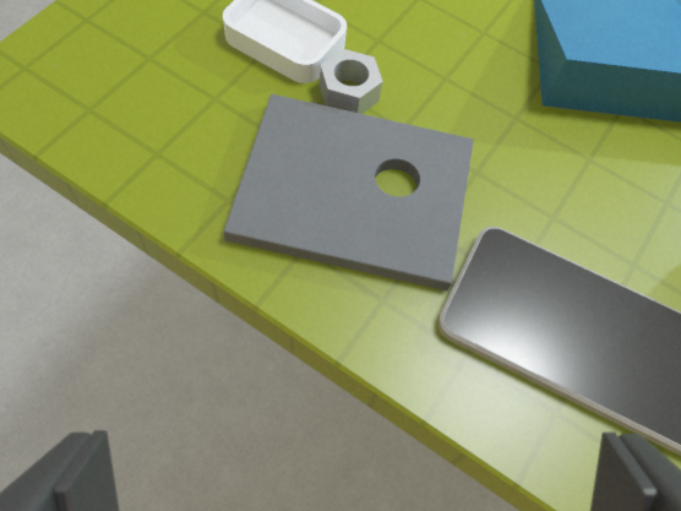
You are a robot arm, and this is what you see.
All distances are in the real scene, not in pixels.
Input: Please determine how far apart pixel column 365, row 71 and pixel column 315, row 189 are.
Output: 85 mm
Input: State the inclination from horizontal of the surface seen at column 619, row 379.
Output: 0°
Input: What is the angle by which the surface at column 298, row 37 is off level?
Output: 0°
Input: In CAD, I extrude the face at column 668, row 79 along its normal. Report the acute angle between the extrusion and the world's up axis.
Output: 89°
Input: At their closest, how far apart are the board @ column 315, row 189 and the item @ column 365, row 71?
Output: 4 mm
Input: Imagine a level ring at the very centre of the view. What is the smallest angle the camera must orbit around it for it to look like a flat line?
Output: 62°
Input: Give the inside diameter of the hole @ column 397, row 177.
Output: 25 mm
